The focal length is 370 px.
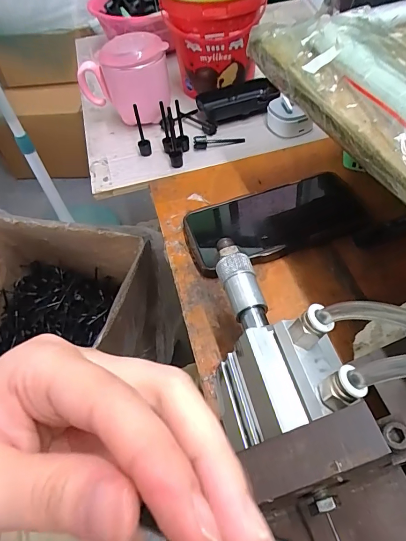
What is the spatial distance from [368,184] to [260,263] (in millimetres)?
153

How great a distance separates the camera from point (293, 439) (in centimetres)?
15.0

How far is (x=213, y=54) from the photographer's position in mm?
451

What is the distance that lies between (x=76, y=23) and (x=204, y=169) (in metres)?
1.128

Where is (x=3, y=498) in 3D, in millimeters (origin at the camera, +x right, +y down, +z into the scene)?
(-52, 60, 104)

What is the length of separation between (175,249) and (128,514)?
27.0cm

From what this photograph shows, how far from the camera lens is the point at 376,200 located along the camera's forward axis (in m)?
0.352

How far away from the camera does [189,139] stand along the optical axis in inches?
17.25

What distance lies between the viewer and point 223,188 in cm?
39.6

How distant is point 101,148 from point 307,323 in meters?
0.391

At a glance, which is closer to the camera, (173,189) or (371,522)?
(371,522)

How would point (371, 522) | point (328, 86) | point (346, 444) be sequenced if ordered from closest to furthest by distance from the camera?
point (346, 444) < point (371, 522) < point (328, 86)

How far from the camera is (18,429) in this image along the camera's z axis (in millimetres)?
125

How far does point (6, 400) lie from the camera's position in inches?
4.91

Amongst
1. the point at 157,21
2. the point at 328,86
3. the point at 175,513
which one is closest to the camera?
the point at 175,513

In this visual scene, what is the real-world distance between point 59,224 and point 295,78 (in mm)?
650

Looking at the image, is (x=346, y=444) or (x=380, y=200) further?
(x=380, y=200)

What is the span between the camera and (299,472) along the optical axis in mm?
142

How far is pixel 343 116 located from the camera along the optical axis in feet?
0.694

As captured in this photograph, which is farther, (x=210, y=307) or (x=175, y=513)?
(x=210, y=307)

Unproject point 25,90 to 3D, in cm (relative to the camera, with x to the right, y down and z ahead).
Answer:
(-72.3, -73.8, 150.0)

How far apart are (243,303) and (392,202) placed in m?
0.215

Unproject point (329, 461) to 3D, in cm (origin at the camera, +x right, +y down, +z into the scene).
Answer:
(4.7, 7.1, 14.1)
